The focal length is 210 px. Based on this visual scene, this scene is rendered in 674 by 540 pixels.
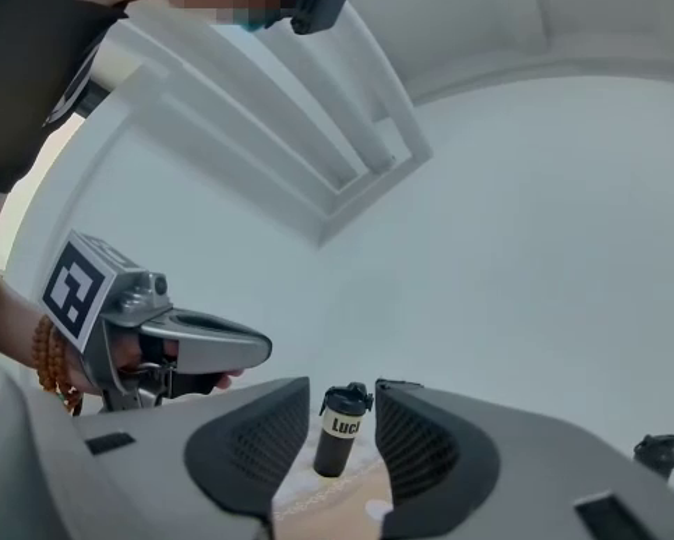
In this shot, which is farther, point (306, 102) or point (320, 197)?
point (320, 197)

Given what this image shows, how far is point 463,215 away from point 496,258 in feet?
0.637

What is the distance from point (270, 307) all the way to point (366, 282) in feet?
1.380

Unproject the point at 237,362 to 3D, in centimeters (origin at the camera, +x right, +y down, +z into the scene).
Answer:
(-7.6, 7.0, 14.4)

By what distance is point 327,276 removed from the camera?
95.1 centimetres

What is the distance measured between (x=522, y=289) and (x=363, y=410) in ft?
1.688

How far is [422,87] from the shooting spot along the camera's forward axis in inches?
42.51

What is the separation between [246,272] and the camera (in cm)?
81.0

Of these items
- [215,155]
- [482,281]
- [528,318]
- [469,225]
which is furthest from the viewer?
[215,155]

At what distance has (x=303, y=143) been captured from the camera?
921 mm

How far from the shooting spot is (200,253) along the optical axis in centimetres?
68.9

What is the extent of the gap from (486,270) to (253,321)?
0.856 m

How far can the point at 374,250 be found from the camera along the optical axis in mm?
841

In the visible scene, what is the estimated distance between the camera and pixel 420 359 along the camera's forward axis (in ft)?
1.874

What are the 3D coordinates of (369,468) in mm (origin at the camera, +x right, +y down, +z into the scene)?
(77, 492, 399)

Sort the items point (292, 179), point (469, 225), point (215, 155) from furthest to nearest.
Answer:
point (292, 179) > point (215, 155) > point (469, 225)

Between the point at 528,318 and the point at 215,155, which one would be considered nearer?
the point at 528,318

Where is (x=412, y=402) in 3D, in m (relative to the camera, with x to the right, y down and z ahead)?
(0.031, 0.055, 0.075)

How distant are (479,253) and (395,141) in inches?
30.04

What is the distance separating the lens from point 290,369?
0.899 meters

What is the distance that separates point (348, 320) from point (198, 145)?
0.904 m

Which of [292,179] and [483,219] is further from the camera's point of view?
[292,179]

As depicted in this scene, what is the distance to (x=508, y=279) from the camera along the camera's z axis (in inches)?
19.27
